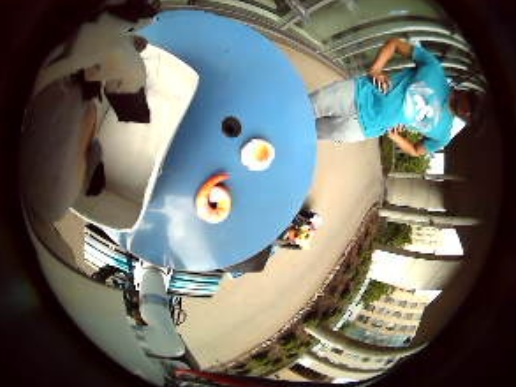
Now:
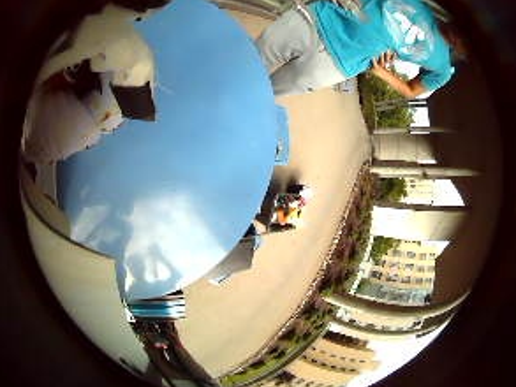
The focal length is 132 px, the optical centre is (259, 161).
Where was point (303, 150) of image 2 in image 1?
[321, 182]
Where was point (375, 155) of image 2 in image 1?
[387, 198]
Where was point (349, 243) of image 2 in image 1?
[344, 281]
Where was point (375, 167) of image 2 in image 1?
[384, 210]
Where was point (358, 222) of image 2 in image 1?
[357, 262]
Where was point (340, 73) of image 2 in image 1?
[363, 135]
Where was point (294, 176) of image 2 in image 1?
[309, 204]
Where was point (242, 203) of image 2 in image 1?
[287, 211]
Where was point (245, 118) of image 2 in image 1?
[300, 158]
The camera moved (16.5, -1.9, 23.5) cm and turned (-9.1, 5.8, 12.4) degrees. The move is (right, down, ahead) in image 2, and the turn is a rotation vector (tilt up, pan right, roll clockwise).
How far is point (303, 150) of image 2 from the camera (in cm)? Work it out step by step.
Match in image 1: (321, 182)
Lens distortion: small
Without the rotation = (321, 182) rotated by (9.1, -5.8, -12.4) degrees = (306, 149)
Disparity in x = 306 − 303 = 3 px, too small to triangulate
Depth ≈ 194.5 cm
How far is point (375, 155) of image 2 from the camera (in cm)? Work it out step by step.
Match in image 1: (387, 198)
Lens distortion: too large to triangulate
Depth ≈ 602.4 cm
